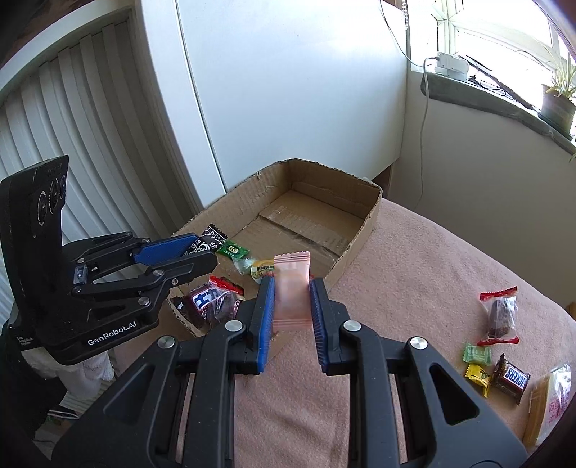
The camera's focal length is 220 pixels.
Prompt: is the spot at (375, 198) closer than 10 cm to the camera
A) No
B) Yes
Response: A)

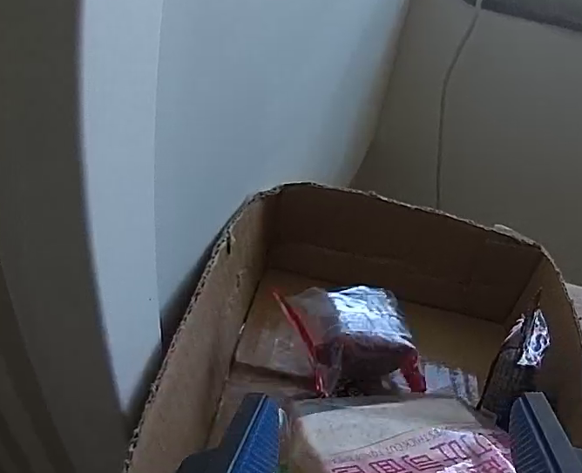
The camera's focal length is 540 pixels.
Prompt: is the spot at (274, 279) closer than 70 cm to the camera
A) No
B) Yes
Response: B)

